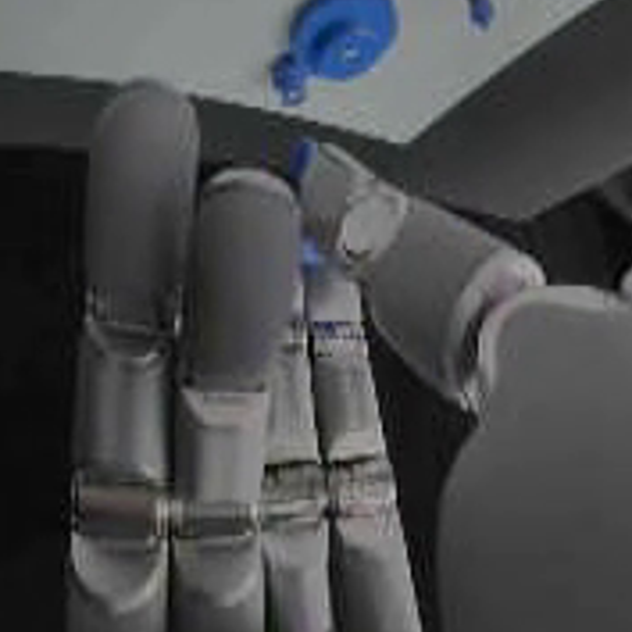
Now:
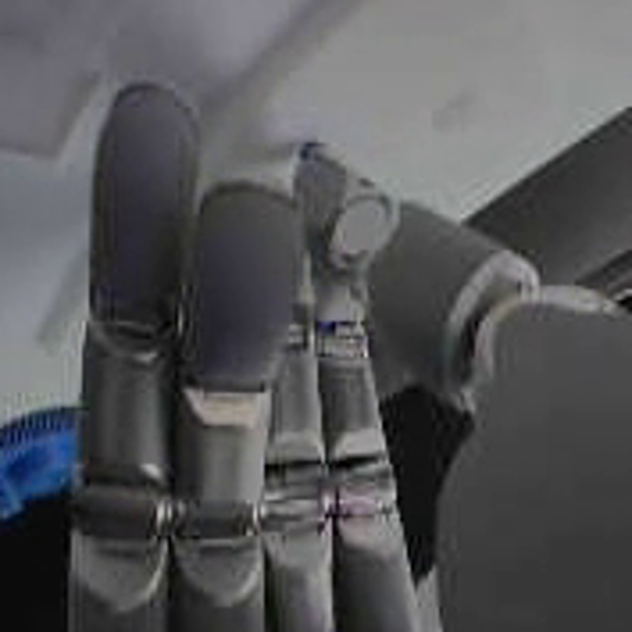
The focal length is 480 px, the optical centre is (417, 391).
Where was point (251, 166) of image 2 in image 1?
out of view
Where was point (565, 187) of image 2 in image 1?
out of view
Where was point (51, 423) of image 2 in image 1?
out of view
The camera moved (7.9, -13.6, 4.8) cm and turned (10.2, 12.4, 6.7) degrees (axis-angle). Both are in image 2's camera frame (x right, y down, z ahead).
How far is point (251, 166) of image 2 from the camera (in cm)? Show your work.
Same point in image 1: out of view, so can't triangulate
Depth: about 12.4 cm
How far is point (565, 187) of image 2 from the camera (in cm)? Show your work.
Same point in image 1: out of view, so can't triangulate
Depth: about 28.2 cm
